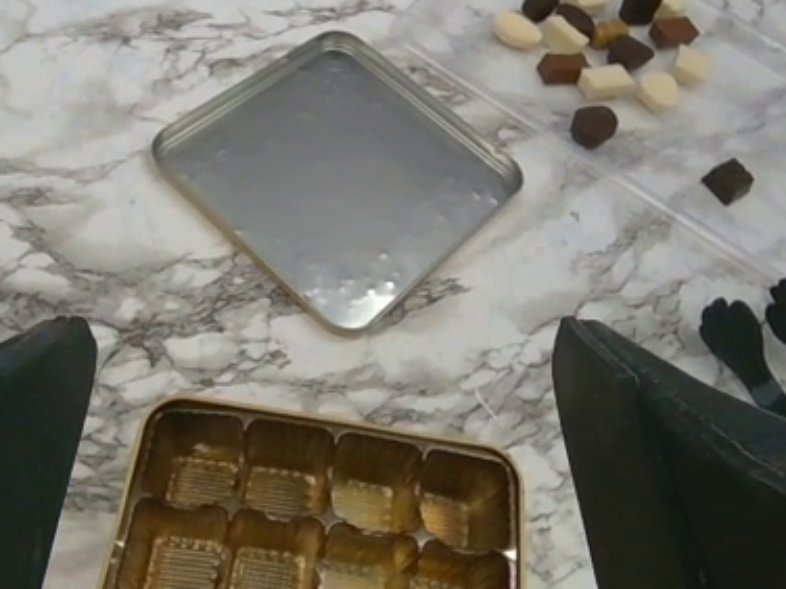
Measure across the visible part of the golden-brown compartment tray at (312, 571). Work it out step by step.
Physical size: about 17.8 cm
Opposite edges: (109, 563), (519, 563)
Apparent size = 519 - 109 = 410 px
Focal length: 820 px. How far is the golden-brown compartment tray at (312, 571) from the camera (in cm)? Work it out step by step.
Distance from the camera = focal length * physical size / apparent size = 820 * 17.8 / 410 = 35.6 cm
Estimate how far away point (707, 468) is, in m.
0.086
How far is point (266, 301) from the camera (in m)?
0.481
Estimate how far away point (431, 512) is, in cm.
42.0
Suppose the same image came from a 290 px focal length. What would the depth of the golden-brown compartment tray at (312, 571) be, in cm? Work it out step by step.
Distance from the camera = focal length * physical size / apparent size = 290 * 17.8 / 410 = 12.6 cm
